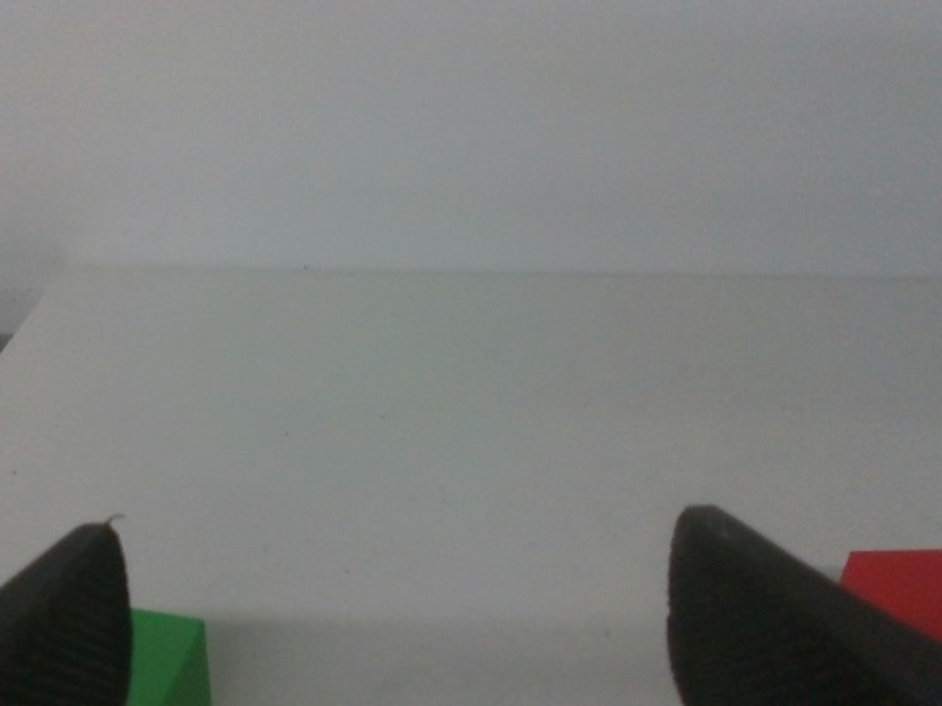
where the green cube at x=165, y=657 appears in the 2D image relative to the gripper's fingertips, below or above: below
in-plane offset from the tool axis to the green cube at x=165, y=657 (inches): 3 left / 4 down
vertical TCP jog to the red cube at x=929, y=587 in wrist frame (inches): 4 down
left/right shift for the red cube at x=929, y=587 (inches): 7 right
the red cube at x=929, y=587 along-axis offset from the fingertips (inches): 6
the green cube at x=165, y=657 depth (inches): 11
